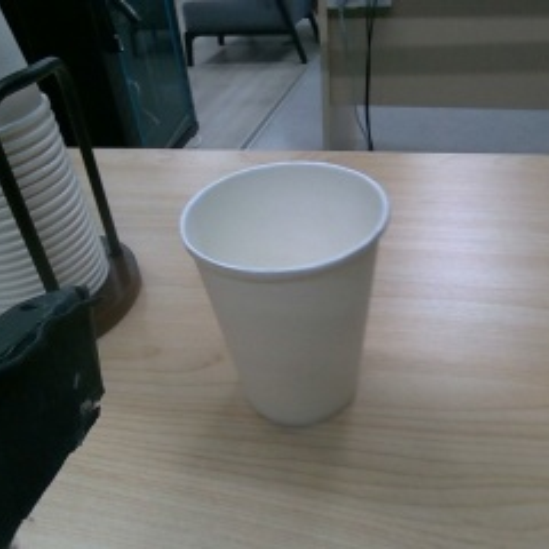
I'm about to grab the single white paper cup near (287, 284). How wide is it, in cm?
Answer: 5.9 cm
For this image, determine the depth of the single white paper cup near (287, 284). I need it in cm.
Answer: 15.1 cm
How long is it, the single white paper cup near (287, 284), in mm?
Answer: 103 mm
